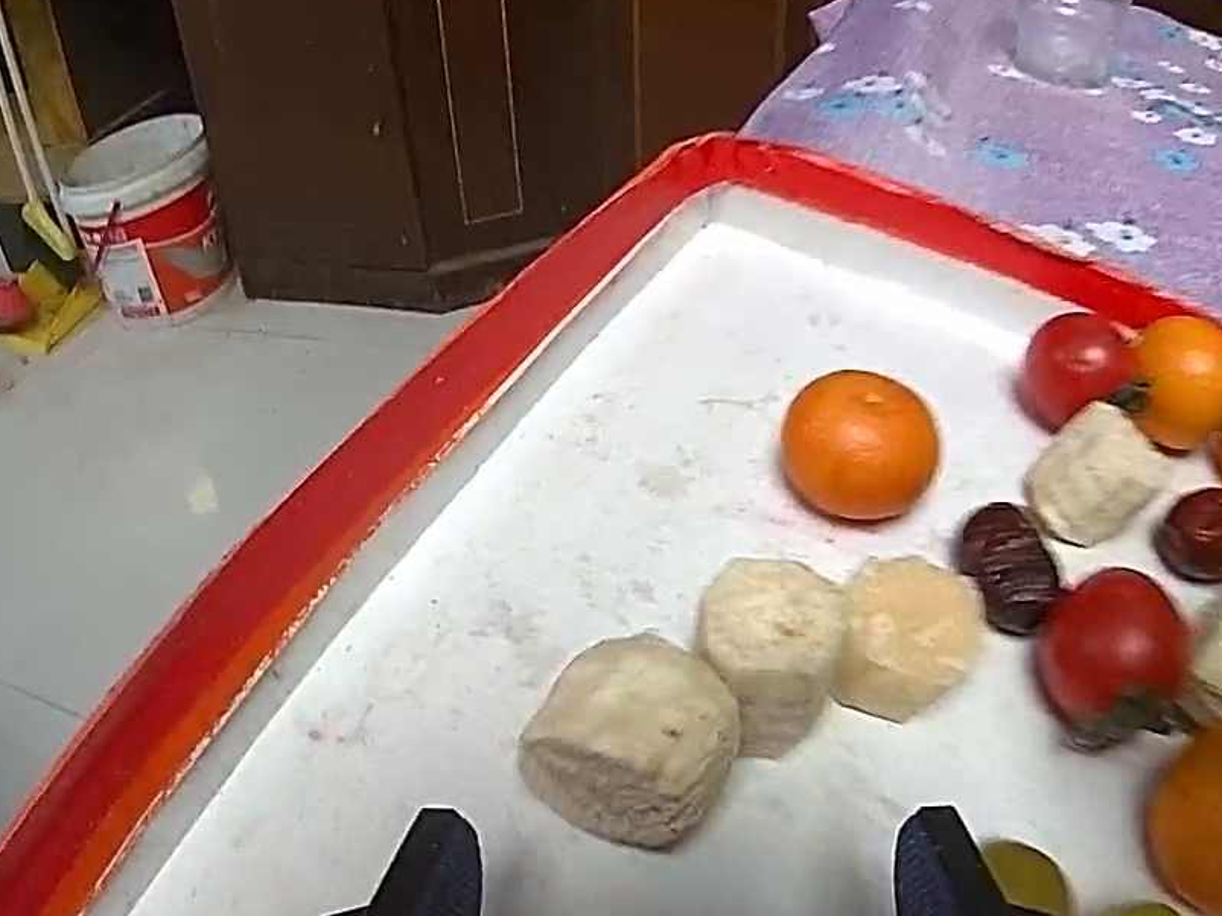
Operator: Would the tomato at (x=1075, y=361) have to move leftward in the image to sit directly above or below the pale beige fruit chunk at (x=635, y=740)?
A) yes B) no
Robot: A
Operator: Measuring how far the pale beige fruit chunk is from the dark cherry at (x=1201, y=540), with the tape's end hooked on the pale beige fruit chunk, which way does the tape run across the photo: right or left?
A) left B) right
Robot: B
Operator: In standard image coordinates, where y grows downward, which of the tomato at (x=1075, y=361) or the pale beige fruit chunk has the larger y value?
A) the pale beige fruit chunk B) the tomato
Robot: A
